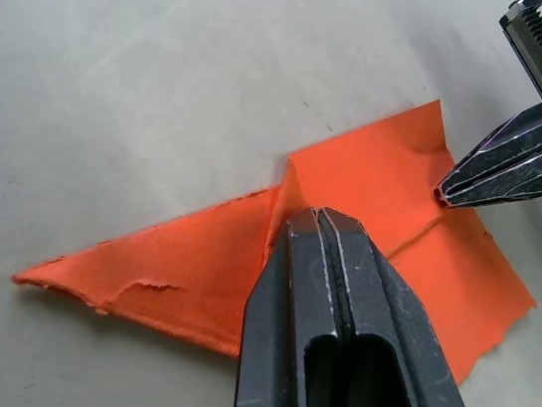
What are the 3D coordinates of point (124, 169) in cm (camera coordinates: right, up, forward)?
(-3.4, 0.8, 9.2)

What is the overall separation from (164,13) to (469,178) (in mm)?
112

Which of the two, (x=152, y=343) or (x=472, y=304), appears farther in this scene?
(x=472, y=304)

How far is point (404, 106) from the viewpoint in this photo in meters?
0.154

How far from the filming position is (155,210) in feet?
0.300

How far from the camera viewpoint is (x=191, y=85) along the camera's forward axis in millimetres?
109

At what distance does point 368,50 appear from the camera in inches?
6.15

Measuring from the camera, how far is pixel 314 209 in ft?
0.314

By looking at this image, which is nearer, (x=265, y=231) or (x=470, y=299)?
(x=265, y=231)

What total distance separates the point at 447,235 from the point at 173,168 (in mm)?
97

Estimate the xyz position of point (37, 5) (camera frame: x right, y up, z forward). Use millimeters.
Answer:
(-58, 49, 97)

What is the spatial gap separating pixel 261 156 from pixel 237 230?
2.6cm

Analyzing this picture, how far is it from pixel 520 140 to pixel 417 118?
37mm

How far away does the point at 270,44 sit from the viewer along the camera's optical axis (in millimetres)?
129

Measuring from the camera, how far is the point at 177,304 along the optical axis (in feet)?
0.266

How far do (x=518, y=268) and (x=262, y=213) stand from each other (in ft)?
0.381

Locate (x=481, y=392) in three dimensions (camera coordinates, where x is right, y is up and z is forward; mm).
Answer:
(65, -58, 117)

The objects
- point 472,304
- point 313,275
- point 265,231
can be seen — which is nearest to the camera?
point 313,275

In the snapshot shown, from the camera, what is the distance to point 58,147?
3.45 inches

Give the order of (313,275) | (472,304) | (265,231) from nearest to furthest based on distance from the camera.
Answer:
(313,275) → (265,231) → (472,304)

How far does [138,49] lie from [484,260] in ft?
0.439

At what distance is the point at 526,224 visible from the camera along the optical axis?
0.168 meters

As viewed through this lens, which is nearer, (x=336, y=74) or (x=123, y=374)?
(x=123, y=374)
